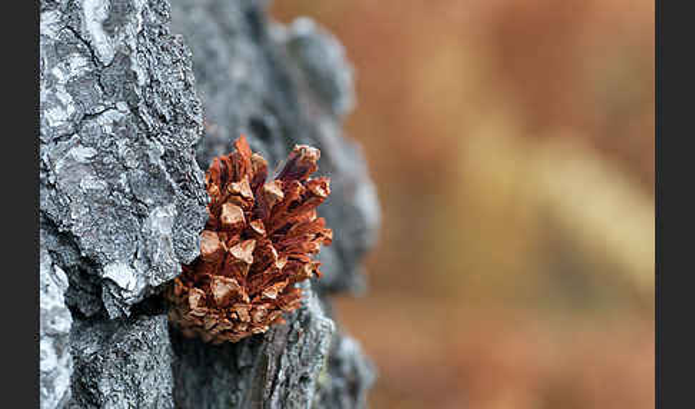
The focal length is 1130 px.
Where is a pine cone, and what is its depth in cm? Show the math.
Pixel: (252, 246)
Opposite edges: (208, 341), (299, 145)
Span in pixels = √((299 - 208)² + (341 - 145)²) = 216 px
Real span ≈ 4.8 cm
Depth = focal length × real span / span in pixels = 1130 × 4.8 / 216 = 25.1 cm
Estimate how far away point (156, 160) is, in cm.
24.3
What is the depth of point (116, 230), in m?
0.240
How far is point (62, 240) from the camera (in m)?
0.236
